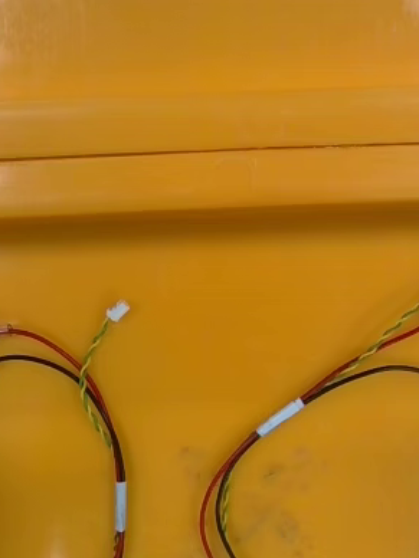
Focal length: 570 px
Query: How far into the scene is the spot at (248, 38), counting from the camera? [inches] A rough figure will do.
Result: About 8 inches.
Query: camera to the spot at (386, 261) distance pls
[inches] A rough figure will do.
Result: Its depth is about 9 inches.
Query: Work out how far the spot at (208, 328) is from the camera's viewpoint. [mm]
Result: It's roughly 232 millimetres from the lens.
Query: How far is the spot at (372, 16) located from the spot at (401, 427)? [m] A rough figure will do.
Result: Somewhere around 0.16 metres.
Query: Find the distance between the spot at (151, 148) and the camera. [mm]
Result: It's about 160 millimetres away.
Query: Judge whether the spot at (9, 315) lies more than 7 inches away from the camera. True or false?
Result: true
